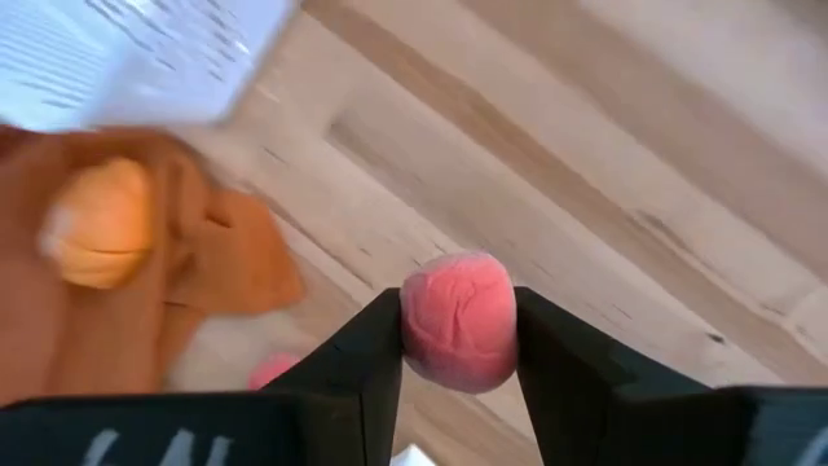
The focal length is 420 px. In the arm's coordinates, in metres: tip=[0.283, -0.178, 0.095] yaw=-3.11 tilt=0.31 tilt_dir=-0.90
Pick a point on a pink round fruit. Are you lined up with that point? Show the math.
Pink round fruit: pixel (458, 321)
Going straight down, the gripper lands at: (463, 305)
Offset right in the image ≈ 0.001 m
Offset up in the image ≈ 0.002 m
Image right, in the arm's axes = (cos(yaw), sin(yaw)) = (cos(-3.11), sin(-3.11)) = (-1.000, -0.032)
Image up, in the arm's axes = (-sin(yaw), cos(yaw)) = (0.032, -1.000)
Move = offset right * image right + offset up * image up = 0.001 * (-1.000, -0.032) + 0.002 * (0.032, -1.000) = (-0.001, -0.002) m
New position = tip + move = (0.283, -0.178) + (-0.001, -0.002) = (0.282, -0.180) m
Length of the move = sqrt((-0.001)^2 + (-0.002)^2) = 0.002 m
Lined up (within 0.02 m)? 0.002 < 0.02, so yes
